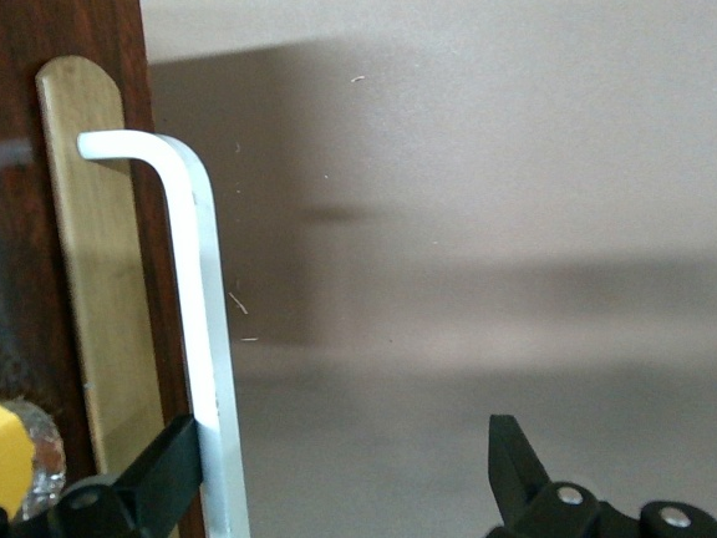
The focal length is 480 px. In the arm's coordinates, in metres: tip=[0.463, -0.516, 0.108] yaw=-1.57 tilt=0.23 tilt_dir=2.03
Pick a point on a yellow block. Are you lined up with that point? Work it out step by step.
Yellow block: at (5, 450)
Going straight down, the gripper lands at: (401, 315)
Offset right in the image ≈ -0.077 m
Offset up in the image ≈ 0.018 m (as if seen from straight overhead; perspective puts the point's pixel below the landing spot)
Image right, in the arm's axes = (cos(yaw), sin(yaw)) = (cos(-1.57), sin(-1.57)) = (0.001, -1.000)
Image up, in the arm's axes = (-sin(yaw), cos(yaw)) = (1.000, 0.001)
Move = offset right · image right + offset up · image up = -0.077 · (0.001, -1.000) + 0.018 · (1.000, 0.001) = (0.018, 0.077) m
New position = tip + move = (0.463, -0.516) + (0.018, 0.077) = (0.481, -0.439) m
Distance to move = √(0.018² + 0.077²) = 0.079 m
Lined up (within 0.02 m)? 0.079 ≥ 0.02, so no
